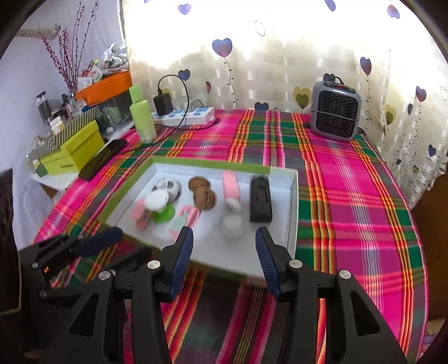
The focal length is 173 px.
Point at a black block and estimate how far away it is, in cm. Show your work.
Position in the image: (260, 199)
Endpoints: (249, 199), (270, 199)
Size in pixels = 270 - 249 = 21 px
Actual size: about 2.6 cm
Depth = focal length * actual size / size in pixels = 173 * 2.6 / 21 = 21.4 cm
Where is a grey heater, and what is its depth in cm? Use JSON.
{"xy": [334, 111], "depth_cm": 28.2}
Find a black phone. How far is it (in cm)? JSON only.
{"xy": [102, 159], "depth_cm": 35.6}
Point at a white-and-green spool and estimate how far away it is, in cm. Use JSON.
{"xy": [161, 207], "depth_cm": 19.7}
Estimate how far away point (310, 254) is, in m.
0.16
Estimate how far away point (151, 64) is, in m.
0.47
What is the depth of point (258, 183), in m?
0.22
